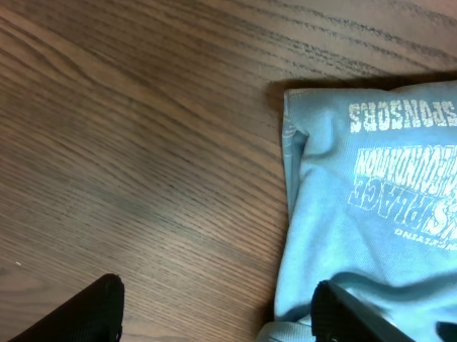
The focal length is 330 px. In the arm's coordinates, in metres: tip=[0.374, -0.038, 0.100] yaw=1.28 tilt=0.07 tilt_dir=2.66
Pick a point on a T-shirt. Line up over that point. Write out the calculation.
T-shirt: pixel (414, 158)
Going straight down, the gripper lands at: (216, 165)
Error right in the picture ≈ 0.085 m
Error up in the picture ≈ 0.021 m
Picture right, in the arm's axes = (cos(yaw), sin(yaw)) = (cos(1.28), sin(1.28)) = (0.287, 0.958)
Picture up, in the arm's axes = (-sin(yaw), cos(yaw)) = (-0.958, 0.287)
Move = error right × picture right + error up × picture up = 0.085 × (0.287, 0.958) + 0.021 × (-0.958, 0.287) = (0.004, 0.087) m
Target = tip + move = (0.374, -0.038) + (0.004, 0.087) = (0.378, 0.049) m
Length of the move = √(0.004² + 0.087²) = 0.087 m
Lined up already (within 0.02 m)? 0.087 ≥ 0.02, so no
